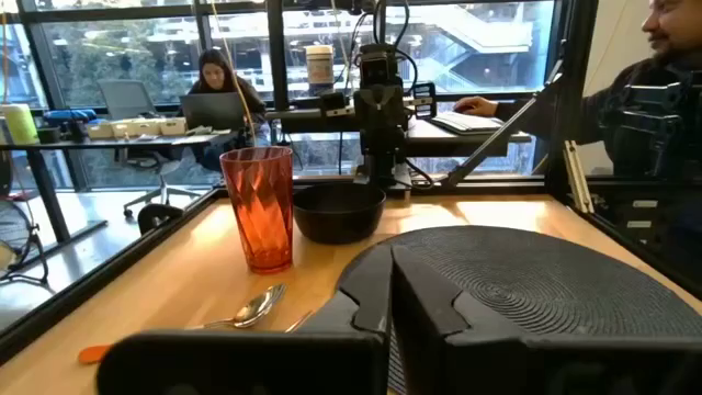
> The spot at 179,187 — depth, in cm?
326.4 cm
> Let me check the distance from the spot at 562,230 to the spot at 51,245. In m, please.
3.074 m
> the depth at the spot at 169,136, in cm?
212.2 cm
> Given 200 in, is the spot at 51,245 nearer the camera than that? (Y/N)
Y
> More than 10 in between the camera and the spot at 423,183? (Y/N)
Y
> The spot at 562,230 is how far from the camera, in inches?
22.8 in
